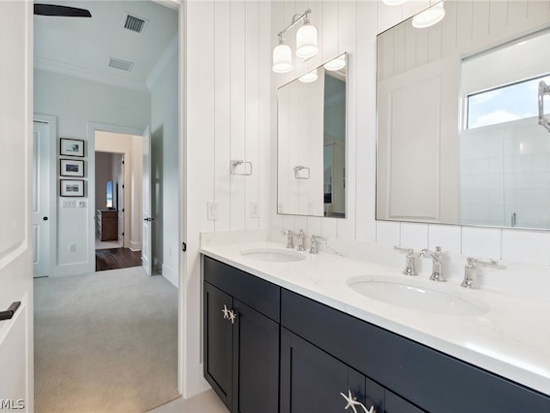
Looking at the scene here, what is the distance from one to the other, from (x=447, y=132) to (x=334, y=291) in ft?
2.65

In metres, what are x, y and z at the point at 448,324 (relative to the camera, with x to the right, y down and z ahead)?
(0.43, 0.29, 0.69)

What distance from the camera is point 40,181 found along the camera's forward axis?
12.3ft

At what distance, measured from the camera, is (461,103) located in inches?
43.4

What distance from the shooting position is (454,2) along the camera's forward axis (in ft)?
3.72

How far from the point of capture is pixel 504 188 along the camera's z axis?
3.29 ft

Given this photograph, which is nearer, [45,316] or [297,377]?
[297,377]

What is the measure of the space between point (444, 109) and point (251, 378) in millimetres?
1465

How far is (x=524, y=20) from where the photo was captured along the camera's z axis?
969 millimetres

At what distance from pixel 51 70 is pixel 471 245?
5.29 m

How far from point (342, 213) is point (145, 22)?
118 inches

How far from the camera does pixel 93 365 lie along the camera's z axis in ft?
6.21

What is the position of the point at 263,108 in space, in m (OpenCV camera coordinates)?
(-0.09, -0.73, 2.03)

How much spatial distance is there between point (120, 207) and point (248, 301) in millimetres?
7180

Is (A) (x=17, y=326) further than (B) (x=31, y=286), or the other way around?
(B) (x=31, y=286)

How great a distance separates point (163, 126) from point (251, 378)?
372 cm

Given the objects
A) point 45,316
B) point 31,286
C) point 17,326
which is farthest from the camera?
point 45,316

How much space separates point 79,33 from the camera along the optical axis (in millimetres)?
3111

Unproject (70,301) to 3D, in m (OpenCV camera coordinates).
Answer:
(-2.34, 1.08, 3.02)

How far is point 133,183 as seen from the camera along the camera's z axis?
6051mm

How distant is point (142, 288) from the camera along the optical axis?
354 cm

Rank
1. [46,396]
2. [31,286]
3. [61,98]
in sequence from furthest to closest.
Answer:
[61,98], [46,396], [31,286]

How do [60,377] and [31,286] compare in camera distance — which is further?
[60,377]
